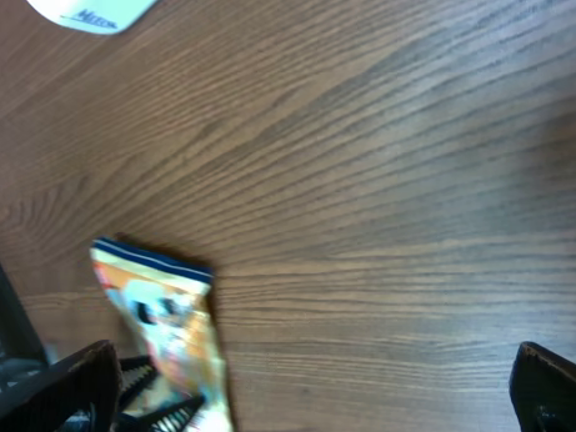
<question>Compute the depth of the spot at (441, 417) in camera coordinates.</question>
<answer>292 millimeters</answer>
<question>Compute the depth of the spot at (346, 365) in camera coordinates.</question>
<answer>323 millimeters</answer>
<question>Compute the depth of the spot at (309, 174) in camera coordinates.</question>
<answer>284 millimeters</answer>
<question>Compute the depth of the spot at (537, 366) in camera coordinates.</question>
<answer>81 millimeters</answer>
<question>Compute the depth of the spot at (188, 180) in camera coordinates.</question>
<answer>347 millimeters</answer>
<question>Compute the depth of the spot at (311, 43) in camera coordinates.</question>
<answer>253 millimeters</answer>
<question>The spot at (411, 352) — depth?</question>
<answer>287 millimeters</answer>
